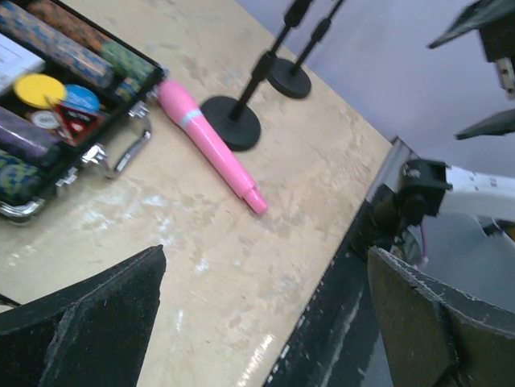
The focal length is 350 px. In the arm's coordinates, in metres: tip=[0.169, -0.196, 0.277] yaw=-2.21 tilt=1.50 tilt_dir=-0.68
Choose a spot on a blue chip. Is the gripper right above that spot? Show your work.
Blue chip: at (81, 100)
Spot straight below the gripper: (143, 366)
Offset right in the picture ≈ -0.150 m
Offset up in the picture ≈ 0.292 m
Picture right, in the arm's axes = (cos(yaw), sin(yaw)) = (cos(-2.21), sin(-2.21)) = (-0.597, -0.803)
Picture up, in the arm's axes = (-sin(yaw), cos(yaw)) = (0.803, -0.597)
Move = offset right × picture right + offset up × picture up = -0.150 × (-0.597, -0.803) + 0.292 × (0.803, -0.597) = (0.324, -0.054) m
New position = tip + move = (0.169, -0.196) + (0.324, -0.054) = (0.493, -0.250) m
Distance to move = √(0.324² + (-0.054)²) = 0.328 m
Lined up (within 0.02 m)? 0.328 ≥ 0.02, so no
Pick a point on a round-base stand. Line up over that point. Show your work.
Round-base stand: at (237, 132)
Spot straight below the gripper: (143, 366)
Offset right in the picture ≈ 0.062 m
Offset up in the picture ≈ 0.344 m
Picture right, in the arm's axes = (cos(yaw), sin(yaw)) = (cos(-2.21), sin(-2.21)) = (-0.597, -0.803)
Picture up, in the arm's axes = (-sin(yaw), cos(yaw)) = (0.803, -0.597)
Move = offset right × picture right + offset up × picture up = 0.062 × (-0.597, -0.803) + 0.344 × (0.803, -0.597) = (0.239, -0.255) m
New position = tip + move = (0.169, -0.196) + (0.239, -0.255) = (0.408, -0.451) m
Distance to move = √(0.239² + (-0.255)²) = 0.349 m
Already lined up (within 0.02 m)? 0.349 ≥ 0.02, so no
